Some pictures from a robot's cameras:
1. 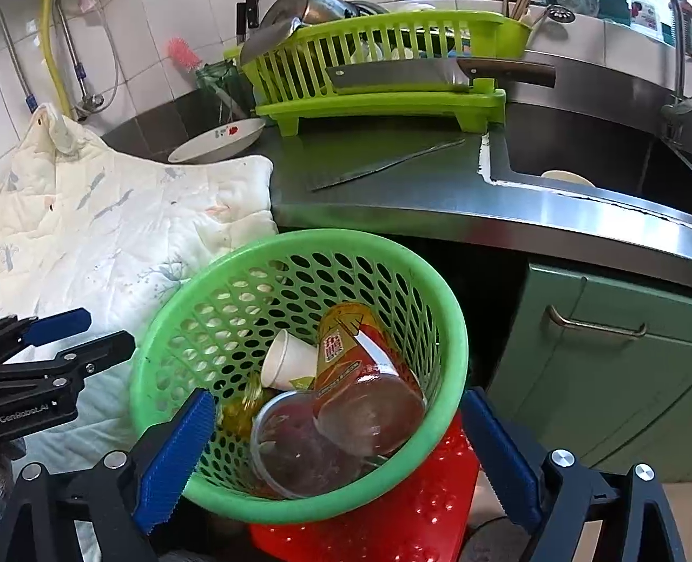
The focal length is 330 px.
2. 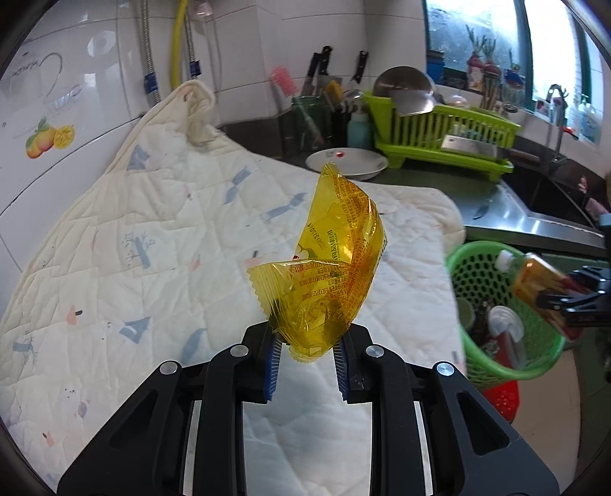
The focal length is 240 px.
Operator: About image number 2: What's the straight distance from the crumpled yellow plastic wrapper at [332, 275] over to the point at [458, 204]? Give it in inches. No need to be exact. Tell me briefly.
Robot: Roughly 17 inches.
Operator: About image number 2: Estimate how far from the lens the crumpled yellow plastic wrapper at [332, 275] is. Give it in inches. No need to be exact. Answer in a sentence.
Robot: Its depth is about 4 inches.
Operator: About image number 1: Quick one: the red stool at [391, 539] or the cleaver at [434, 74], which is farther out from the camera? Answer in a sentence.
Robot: The more distant is the cleaver.
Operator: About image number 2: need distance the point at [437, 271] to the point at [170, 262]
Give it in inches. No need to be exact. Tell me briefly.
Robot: roughly 14 inches
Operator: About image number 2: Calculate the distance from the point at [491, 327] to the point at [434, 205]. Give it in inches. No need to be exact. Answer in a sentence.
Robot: I'd say 10 inches.
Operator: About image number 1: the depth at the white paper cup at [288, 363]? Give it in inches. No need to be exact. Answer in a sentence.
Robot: I'd estimate 13 inches.
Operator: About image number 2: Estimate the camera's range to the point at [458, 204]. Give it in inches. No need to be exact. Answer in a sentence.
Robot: I'd say 15 inches.
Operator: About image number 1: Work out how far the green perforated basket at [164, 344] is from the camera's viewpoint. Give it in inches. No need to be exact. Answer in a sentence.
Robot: The camera is 11 inches from the green perforated basket at [164, 344].
